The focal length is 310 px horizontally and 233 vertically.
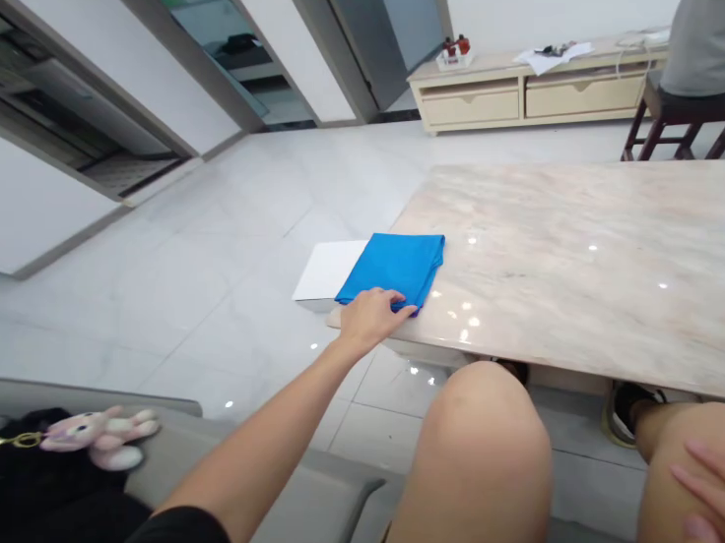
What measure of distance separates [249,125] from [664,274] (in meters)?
3.727

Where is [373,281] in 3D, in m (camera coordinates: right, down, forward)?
(0.025, 0.027, 0.641)

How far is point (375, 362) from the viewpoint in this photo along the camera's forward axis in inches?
40.08

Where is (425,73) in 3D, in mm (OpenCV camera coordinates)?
(340, -1452, 1619)

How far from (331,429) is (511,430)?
873 mm

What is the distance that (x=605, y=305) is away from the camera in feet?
1.386

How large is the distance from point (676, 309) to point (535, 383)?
46.8 cm

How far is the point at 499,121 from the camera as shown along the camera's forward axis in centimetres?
168.4

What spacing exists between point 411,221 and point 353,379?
0.663 m

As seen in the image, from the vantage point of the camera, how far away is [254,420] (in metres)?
0.361

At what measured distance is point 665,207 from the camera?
49.1cm

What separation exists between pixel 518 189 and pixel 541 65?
134.4cm

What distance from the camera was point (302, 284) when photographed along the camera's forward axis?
3.974 feet

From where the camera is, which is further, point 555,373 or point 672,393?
point 555,373

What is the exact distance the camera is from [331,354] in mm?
443

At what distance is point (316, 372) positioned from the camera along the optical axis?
0.409 m

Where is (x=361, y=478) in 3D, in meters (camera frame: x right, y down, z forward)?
(0.003, 0.445, 0.530)

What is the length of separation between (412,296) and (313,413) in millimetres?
290

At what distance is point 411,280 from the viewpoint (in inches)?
23.71
